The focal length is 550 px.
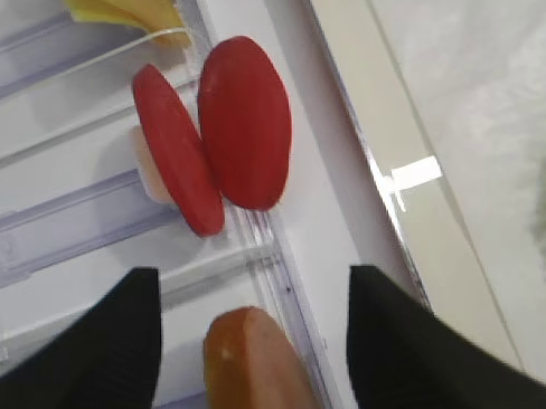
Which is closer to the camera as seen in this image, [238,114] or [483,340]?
[238,114]

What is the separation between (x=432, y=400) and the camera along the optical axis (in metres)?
0.07

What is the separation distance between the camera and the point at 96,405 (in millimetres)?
77

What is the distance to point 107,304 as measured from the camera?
3.87 inches

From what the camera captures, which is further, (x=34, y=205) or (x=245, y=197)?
(x=34, y=205)

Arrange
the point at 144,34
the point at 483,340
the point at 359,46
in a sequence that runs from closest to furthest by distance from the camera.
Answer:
the point at 483,340, the point at 359,46, the point at 144,34

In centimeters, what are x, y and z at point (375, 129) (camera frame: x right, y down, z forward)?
(5.4, -4.0, 28.8)

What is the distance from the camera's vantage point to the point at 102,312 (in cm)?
9.5

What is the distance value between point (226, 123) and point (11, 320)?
175 mm

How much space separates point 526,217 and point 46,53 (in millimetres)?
284

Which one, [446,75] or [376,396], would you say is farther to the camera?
[446,75]

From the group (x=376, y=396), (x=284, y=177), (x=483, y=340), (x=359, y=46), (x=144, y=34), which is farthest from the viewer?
(x=144, y=34)

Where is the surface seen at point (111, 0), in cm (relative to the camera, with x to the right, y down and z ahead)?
(-7.3, -9.3, 24.3)

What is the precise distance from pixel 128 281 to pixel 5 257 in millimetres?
246

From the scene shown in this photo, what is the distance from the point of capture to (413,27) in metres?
0.29

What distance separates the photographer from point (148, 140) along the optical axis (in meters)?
0.22

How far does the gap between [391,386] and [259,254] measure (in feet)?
0.66

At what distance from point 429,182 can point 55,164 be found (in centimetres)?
21.1

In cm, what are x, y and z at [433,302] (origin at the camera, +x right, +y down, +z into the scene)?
(7.7, 4.7, 26.9)

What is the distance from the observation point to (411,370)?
82mm

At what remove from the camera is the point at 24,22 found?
1.097ft

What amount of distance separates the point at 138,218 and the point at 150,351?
0.666ft

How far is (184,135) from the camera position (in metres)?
0.26
